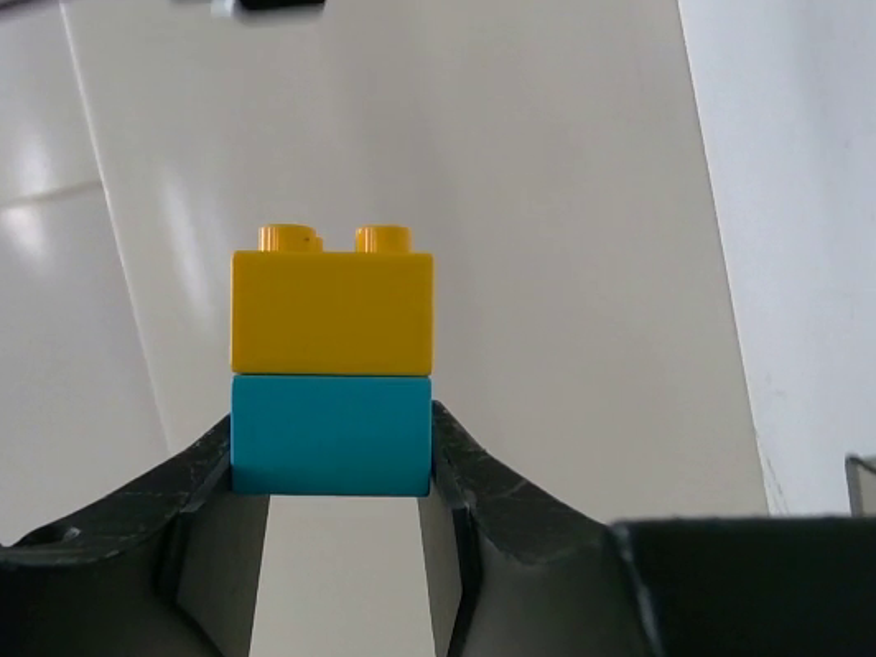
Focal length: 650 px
A gripper closing on the small yellow face brick needs an opening of about 20 millimeters.
Seen from the camera, the small yellow face brick lies at a depth of 105 millimeters.
Measured along its longest side, the small yellow face brick is about 33 millimeters.
